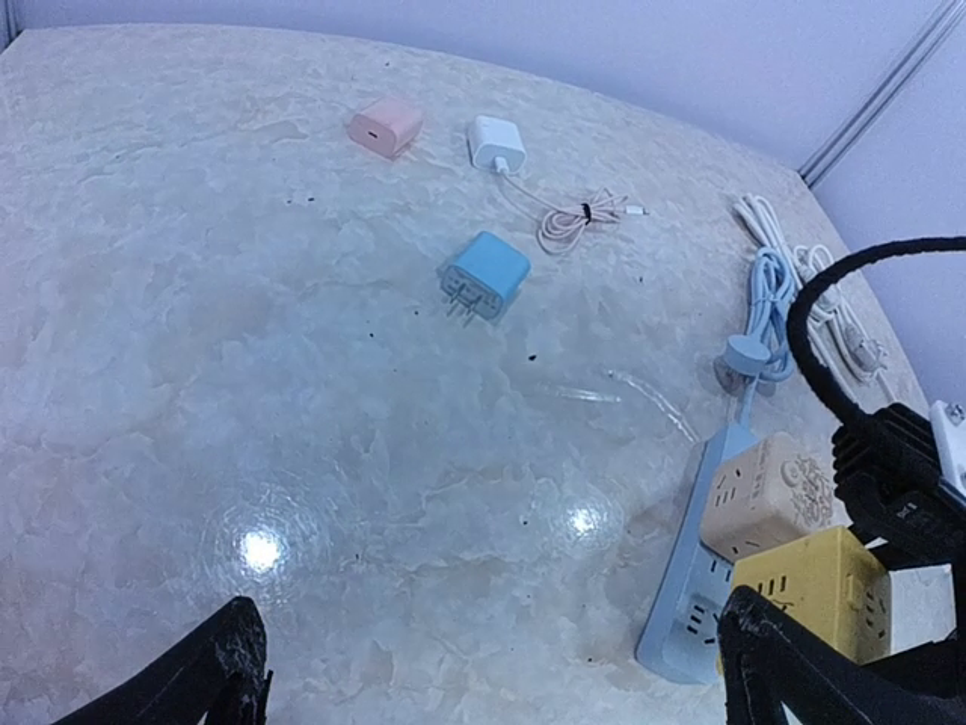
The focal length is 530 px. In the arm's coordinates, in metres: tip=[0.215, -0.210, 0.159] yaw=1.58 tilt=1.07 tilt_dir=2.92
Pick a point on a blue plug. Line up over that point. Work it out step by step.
Blue plug: at (485, 278)
Where the gripper would land: (363, 649)
Gap right in the picture ~ 0.053 m
Gap up in the picture ~ 0.211 m
Picture right, in the arm's axes = (cos(yaw), sin(yaw)) = (cos(1.58), sin(1.58)) = (-0.009, 1.000)
Picture up, in the arm's axes = (-sin(yaw), cos(yaw)) = (-1.000, -0.009)
Move = gap right * picture right + gap up * picture up = 0.053 * (-0.009, 1.000) + 0.211 * (-1.000, -0.009) = (-0.211, 0.051) m
New position = tip + move = (0.215, -0.210) + (-0.211, 0.051) = (0.004, -0.159) m
Length of the move = sqrt((-0.211)**2 + 0.051**2) = 0.217 m
Lined up already (within 0.02 m)? 0.217 >= 0.02, so no
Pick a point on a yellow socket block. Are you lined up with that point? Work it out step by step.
Yellow socket block: at (823, 577)
Where the gripper would land: (363, 649)
Gap right in the picture ~ 0.152 m
Gap up in the picture ~ 0.010 m
Picture right, in the arm's axes = (cos(yaw), sin(yaw)) = (cos(1.58), sin(1.58)) = (-0.009, 1.000)
Picture up, in the arm's axes = (-sin(yaw), cos(yaw)) = (-1.000, -0.009)
Move = gap right * picture right + gap up * picture up = 0.152 * (-0.009, 1.000) + 0.010 * (-1.000, -0.009) = (-0.011, 0.152) m
New position = tip + move = (0.215, -0.210) + (-0.011, 0.152) = (0.204, -0.058) m
Length of the move = sqrt((-0.011)**2 + 0.152**2) = 0.152 m
Lined up (within 0.02 m)? 0.152 >= 0.02, so no
